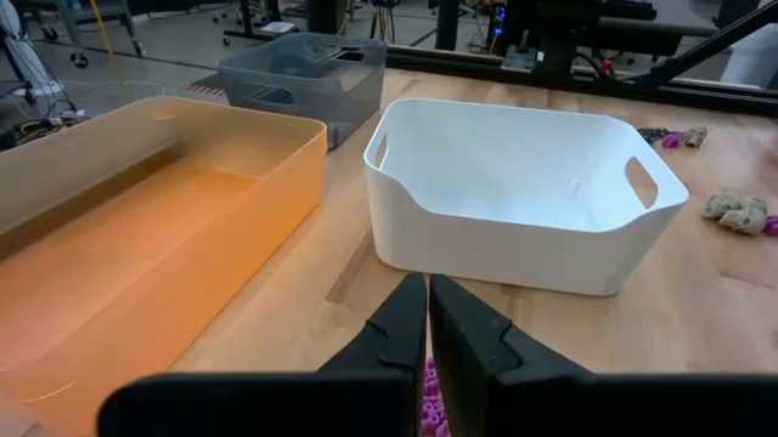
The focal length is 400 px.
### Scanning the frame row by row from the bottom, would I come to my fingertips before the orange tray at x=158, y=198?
yes

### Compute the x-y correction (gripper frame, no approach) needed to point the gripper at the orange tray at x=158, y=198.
left by 21.6 cm / down by 4.2 cm

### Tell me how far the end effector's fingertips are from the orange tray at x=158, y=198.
32.0 cm

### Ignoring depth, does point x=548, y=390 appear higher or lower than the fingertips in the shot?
lower

